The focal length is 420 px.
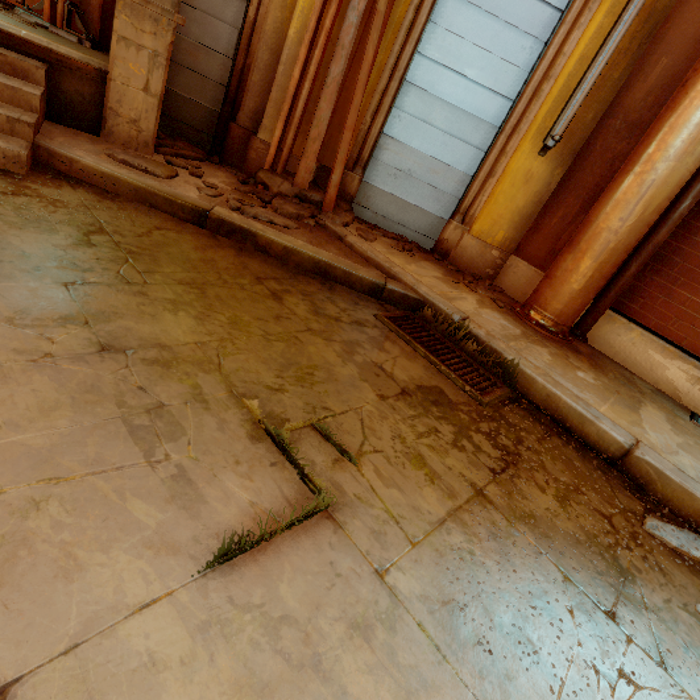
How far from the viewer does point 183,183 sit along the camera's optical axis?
12.3ft

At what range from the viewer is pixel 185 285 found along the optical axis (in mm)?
2557

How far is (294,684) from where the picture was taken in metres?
1.11

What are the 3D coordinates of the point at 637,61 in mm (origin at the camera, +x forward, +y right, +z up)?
(4207, 2789, 2811)

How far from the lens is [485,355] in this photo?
3446 millimetres

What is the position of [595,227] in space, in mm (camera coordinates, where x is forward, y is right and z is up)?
(4008, 2275, 1142)

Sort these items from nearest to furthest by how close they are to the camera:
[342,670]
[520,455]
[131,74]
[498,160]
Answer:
1. [342,670]
2. [520,455]
3. [131,74]
4. [498,160]

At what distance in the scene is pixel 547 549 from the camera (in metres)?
1.99

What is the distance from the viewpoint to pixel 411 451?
2.16 meters

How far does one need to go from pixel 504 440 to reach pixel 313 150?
11.1 feet

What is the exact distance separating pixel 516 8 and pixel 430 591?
526 cm

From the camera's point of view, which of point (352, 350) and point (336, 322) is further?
point (336, 322)

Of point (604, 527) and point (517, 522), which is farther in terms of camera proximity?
point (604, 527)

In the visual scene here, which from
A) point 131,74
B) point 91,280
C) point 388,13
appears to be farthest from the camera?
point 388,13

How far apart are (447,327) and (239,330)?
1882 millimetres

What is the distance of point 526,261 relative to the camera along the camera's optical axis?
5.07 metres

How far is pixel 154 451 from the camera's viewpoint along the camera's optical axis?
59.5 inches

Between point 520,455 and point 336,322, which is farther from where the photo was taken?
point 336,322

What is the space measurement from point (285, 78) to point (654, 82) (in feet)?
11.7

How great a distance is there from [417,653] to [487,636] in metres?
0.31

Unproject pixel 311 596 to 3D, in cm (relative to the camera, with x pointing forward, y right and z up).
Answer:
(133, -12, -78)

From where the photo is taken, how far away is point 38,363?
1610 mm

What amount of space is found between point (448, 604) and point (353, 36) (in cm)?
455
